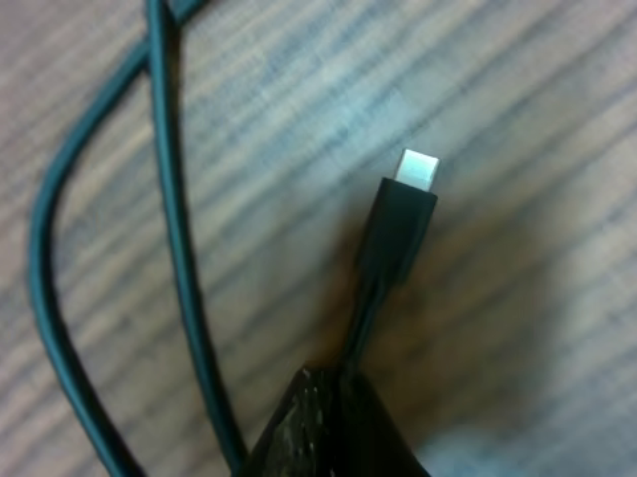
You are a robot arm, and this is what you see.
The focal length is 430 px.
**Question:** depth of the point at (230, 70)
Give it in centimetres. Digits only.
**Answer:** 10.0

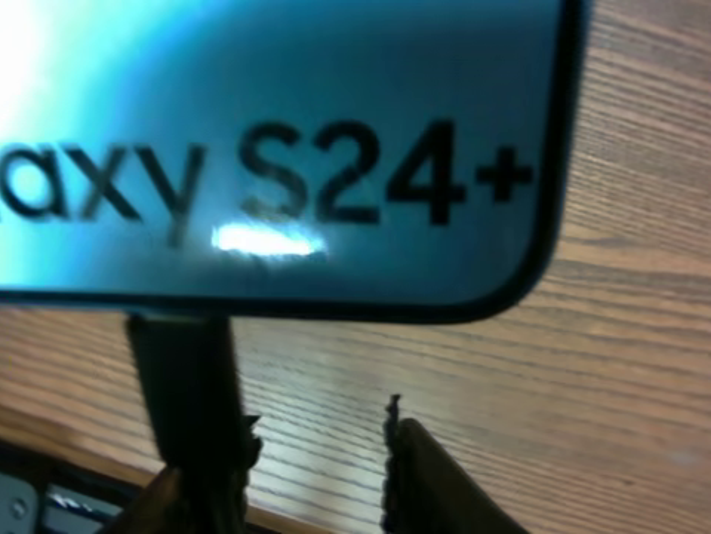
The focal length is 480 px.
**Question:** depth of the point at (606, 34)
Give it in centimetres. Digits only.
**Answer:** 22.2

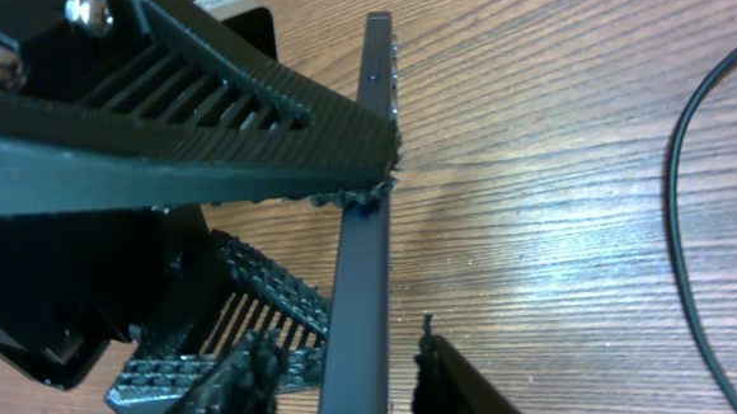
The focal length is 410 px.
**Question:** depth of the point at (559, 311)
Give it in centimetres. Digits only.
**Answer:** 22.7

